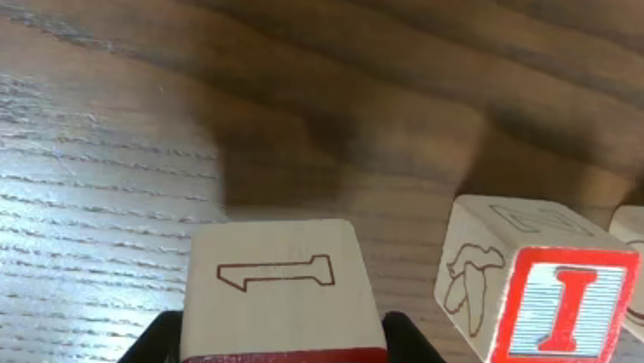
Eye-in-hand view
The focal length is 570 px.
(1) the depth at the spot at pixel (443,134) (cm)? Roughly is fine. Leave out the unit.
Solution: 14
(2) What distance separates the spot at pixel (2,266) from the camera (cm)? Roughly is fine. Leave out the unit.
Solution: 13
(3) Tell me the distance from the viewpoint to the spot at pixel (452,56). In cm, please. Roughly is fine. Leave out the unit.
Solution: 13
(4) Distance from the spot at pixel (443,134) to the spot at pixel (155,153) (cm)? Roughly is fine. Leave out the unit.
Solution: 7
